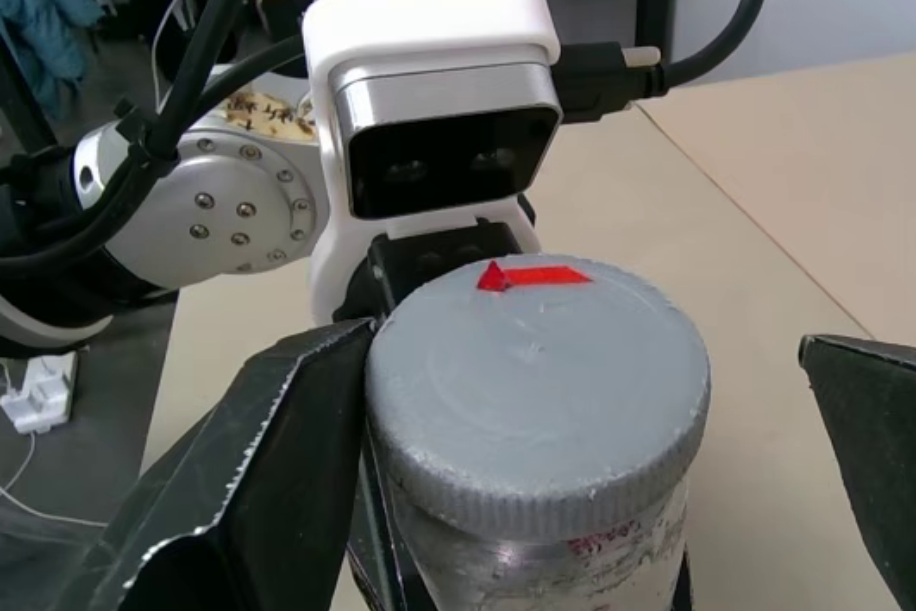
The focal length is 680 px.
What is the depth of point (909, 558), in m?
0.08
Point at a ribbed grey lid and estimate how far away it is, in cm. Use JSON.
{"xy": [539, 409], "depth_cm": 8.4}
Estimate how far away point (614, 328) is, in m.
0.10
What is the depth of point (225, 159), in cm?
19.7
